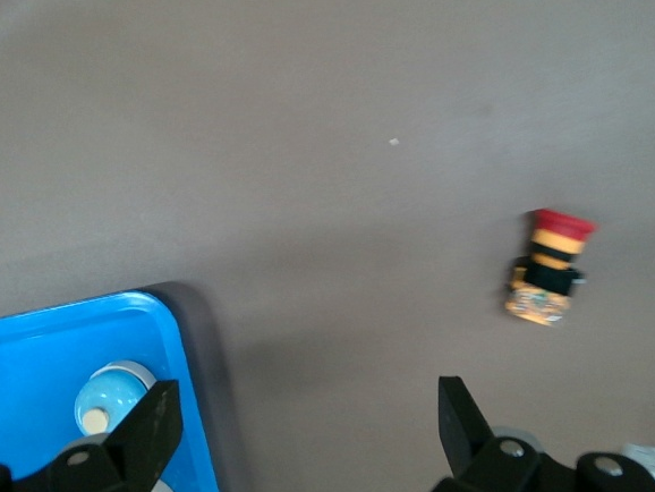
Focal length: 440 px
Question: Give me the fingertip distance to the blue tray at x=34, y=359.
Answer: 13.1 inches

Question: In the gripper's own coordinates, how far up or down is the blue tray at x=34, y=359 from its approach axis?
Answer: down 3.1 inches

